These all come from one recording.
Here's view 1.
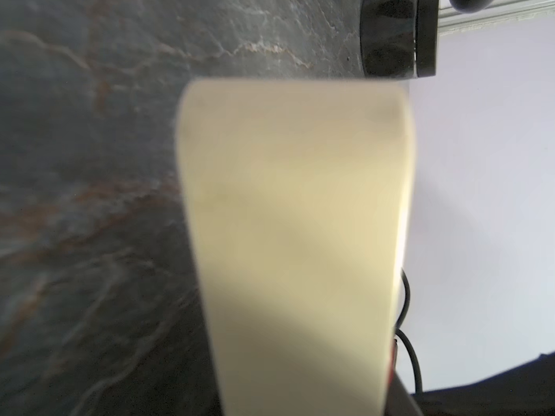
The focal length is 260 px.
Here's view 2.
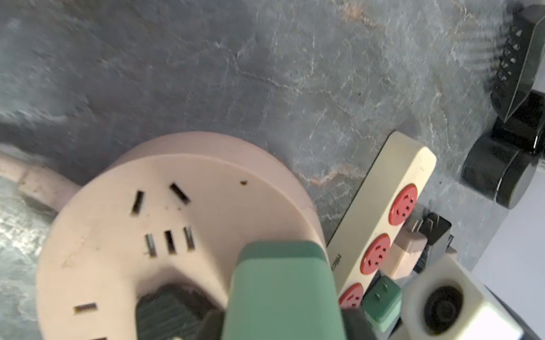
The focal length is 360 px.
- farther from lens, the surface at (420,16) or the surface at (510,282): the surface at (510,282)
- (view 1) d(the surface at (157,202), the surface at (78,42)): 35 mm
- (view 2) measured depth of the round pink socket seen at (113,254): 112 mm
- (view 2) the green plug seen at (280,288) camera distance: 86 mm
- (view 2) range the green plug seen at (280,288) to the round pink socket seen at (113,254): 56 mm
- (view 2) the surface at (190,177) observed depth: 104 mm
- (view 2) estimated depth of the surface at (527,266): 723 mm
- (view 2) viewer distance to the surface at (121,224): 109 mm
